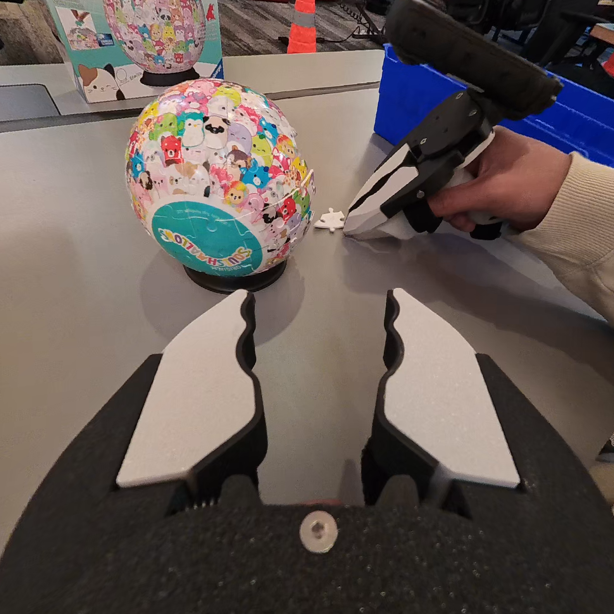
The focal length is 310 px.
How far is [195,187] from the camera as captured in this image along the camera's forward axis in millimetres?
177

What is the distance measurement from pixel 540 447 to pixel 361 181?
0.381m

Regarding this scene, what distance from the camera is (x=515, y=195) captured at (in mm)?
232

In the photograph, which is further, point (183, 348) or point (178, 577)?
point (183, 348)

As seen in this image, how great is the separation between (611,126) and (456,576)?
0.585 m

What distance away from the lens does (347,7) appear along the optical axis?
12.249ft

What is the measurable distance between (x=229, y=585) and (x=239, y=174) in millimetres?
178

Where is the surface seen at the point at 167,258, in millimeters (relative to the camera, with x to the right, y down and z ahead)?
(-120, -42, 282)

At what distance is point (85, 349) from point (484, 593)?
0.835 ft

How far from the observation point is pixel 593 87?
1556 mm

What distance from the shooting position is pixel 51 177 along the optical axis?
0.329 metres

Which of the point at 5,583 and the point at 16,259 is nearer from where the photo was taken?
the point at 5,583

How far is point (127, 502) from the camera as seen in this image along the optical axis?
0.188 feet

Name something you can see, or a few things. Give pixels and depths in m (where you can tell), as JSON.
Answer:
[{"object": "blue bin", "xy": [414, 104], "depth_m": 0.400}, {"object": "orange cone", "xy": [303, 3], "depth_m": 1.569}, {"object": "grey table", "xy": [32, 265], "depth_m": 0.262}, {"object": "black ring stand", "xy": [233, 283]}, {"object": "puzzle ball", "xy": [217, 181], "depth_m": 0.177}]

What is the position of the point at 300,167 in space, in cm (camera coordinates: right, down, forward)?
(-0.3, -9.0, 20.5)

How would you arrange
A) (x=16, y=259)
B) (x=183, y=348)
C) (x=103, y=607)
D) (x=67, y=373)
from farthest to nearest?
(x=16, y=259) → (x=67, y=373) → (x=183, y=348) → (x=103, y=607)

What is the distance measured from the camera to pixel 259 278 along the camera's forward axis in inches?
10.65

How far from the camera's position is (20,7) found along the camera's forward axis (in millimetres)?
2387
